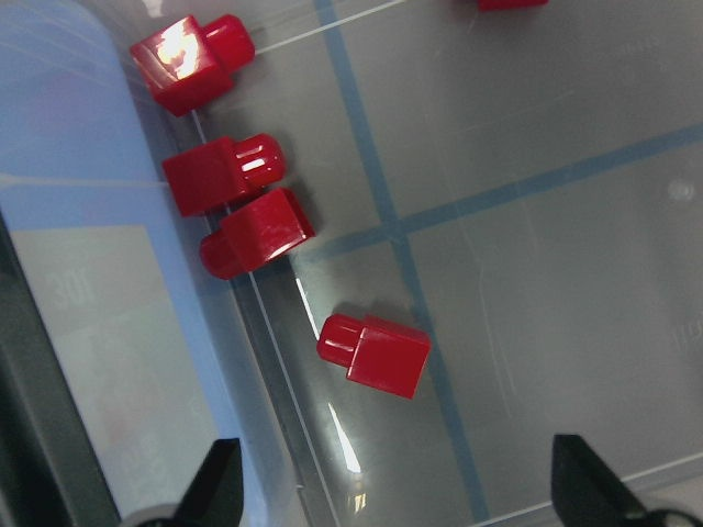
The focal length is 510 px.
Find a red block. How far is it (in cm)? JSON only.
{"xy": [187, 60], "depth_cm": 25.6}
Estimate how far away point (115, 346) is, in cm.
17.5
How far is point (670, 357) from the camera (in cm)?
29.4
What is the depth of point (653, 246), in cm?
28.9
